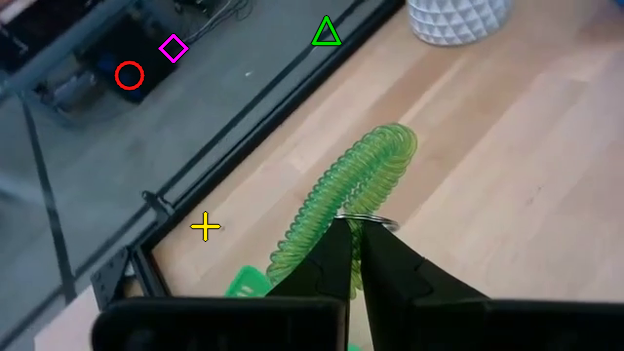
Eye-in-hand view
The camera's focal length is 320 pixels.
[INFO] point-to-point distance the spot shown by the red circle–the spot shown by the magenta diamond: 0.51m
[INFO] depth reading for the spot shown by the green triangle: 2.03m
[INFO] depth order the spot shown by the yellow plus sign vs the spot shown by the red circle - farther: the spot shown by the red circle
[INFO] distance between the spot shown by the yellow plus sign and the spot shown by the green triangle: 1.92m
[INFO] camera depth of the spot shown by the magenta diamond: 2.65m
